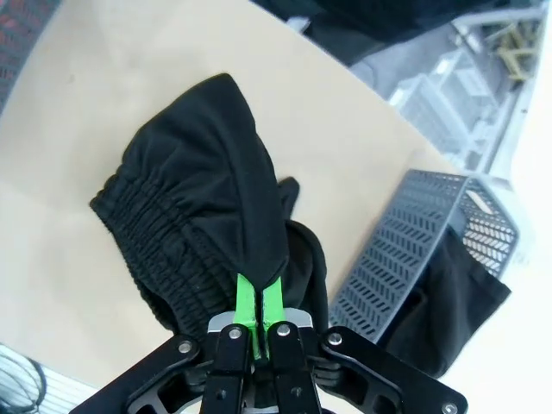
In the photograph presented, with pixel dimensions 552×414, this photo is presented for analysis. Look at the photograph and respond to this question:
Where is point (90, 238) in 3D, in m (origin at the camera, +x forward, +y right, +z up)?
(0.341, -0.230, -0.032)

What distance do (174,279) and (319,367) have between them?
0.079 metres

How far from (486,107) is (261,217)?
2.101 meters

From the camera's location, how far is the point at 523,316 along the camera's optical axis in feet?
3.769

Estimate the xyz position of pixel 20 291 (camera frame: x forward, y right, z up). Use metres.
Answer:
(0.322, -0.355, -0.109)

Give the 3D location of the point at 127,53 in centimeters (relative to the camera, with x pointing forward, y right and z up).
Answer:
(30.3, -17.2, 18.4)

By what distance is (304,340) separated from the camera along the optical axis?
10.5cm

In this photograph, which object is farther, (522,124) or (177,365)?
(522,124)

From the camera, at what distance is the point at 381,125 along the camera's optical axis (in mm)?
428

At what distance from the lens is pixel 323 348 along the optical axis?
0.097 meters

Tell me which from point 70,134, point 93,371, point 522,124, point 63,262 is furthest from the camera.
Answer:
point 522,124

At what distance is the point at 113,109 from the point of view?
315 millimetres

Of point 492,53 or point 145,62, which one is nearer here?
point 145,62

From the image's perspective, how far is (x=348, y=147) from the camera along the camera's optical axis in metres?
0.419

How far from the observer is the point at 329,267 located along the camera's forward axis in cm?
46.0

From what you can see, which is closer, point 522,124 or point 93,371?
point 93,371

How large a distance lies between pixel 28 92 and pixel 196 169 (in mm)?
312

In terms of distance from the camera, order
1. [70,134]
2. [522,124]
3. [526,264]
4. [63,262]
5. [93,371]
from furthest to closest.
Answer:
1. [526,264]
2. [522,124]
3. [93,371]
4. [63,262]
5. [70,134]

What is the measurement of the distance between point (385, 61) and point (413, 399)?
5.217 ft

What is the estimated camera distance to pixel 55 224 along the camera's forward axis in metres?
0.323

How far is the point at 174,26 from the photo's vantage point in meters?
0.310

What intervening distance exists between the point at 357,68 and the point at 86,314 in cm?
140.6

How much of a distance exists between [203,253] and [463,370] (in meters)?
1.744
